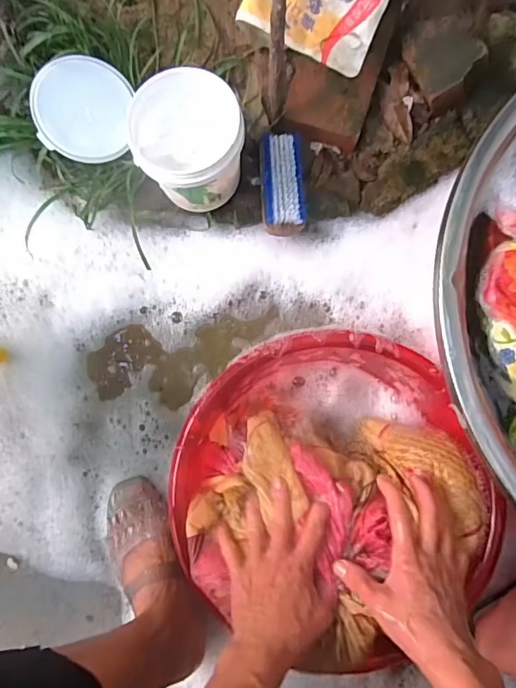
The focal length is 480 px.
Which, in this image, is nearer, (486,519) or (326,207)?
(486,519)

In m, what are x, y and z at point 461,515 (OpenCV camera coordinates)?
(0.214, 0.181, 0.512)

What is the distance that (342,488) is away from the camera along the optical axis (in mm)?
514

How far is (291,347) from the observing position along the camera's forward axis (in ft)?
1.750

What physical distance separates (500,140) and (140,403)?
0.529 meters

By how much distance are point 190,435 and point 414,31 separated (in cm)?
59.7

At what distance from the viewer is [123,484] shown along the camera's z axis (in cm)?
62.9

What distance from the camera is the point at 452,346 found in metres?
0.493

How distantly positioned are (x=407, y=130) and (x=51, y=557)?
0.744 meters

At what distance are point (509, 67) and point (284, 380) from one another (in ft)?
1.689

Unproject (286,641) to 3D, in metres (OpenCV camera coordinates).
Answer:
(0.025, 0.257, 0.420)

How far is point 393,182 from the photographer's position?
65.3 cm

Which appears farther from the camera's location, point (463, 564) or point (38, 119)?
point (38, 119)

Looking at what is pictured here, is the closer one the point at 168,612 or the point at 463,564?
the point at 463,564

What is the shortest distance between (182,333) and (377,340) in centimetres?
27.1

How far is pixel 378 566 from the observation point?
484mm

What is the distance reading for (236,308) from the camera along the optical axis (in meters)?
0.665

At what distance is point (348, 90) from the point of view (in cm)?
62.9

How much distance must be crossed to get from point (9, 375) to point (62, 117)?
1.127 ft

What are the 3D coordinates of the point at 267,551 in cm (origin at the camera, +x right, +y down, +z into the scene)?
(1.0, 21.0, 48.9)

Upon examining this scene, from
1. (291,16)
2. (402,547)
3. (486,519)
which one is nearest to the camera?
(402,547)

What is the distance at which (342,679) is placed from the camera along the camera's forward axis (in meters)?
0.606

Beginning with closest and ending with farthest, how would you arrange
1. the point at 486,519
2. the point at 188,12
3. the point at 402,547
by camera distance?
the point at 402,547 → the point at 486,519 → the point at 188,12
